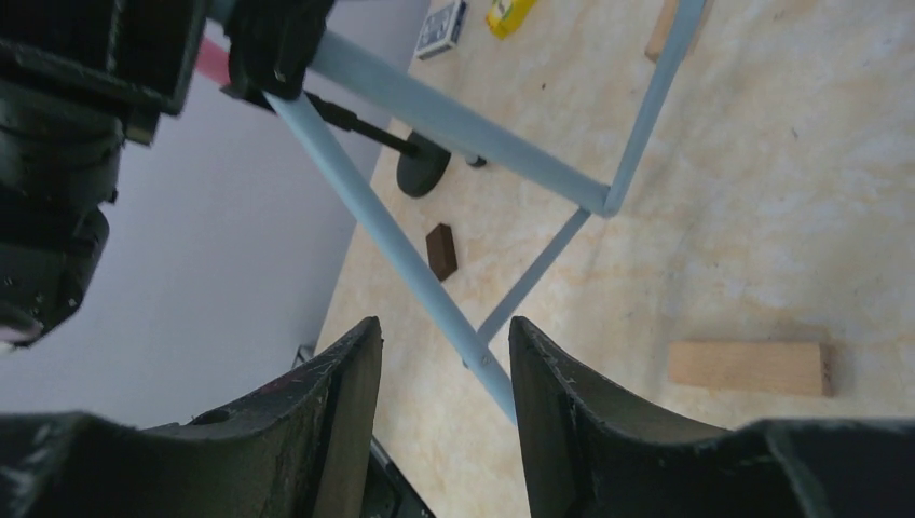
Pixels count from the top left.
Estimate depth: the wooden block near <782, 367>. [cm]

22.7 cm.

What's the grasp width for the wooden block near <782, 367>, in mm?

24 mm.

